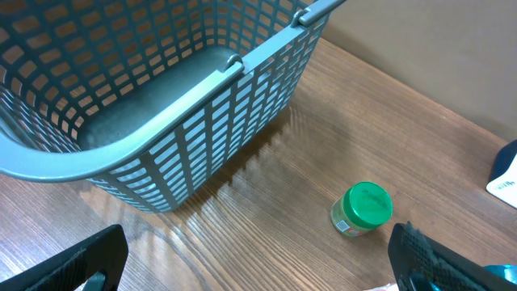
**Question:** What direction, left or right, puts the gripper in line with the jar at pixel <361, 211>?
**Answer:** right

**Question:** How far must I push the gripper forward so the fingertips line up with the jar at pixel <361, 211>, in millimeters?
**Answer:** approx. 222 mm

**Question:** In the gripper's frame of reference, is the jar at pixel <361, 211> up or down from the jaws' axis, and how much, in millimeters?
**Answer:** down 174 mm

